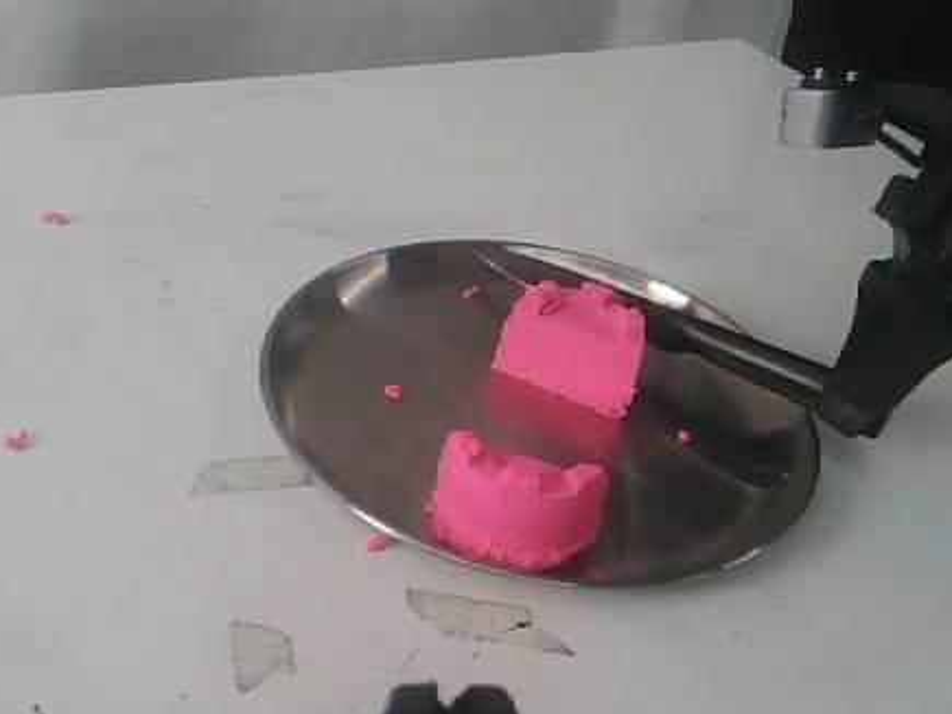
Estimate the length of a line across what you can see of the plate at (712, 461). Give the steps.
True size ≈ 25.5 cm
Opposite edges: (261, 358), (816, 469)
Size in the image = √((816 - 261)² + (469 - 358)²) = 566 px
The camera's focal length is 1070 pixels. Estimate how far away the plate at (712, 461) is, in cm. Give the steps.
Distance = focal length × true size / size in the image = 1070 × 25.5 / 566 = 48.2 cm
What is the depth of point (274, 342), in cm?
49.9
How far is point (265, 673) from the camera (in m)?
0.37
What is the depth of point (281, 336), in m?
0.51
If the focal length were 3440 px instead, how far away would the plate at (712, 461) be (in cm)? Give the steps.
Distance = focal length × true size / size in the image = 3440 × 25.5 / 566 = 155.0 cm
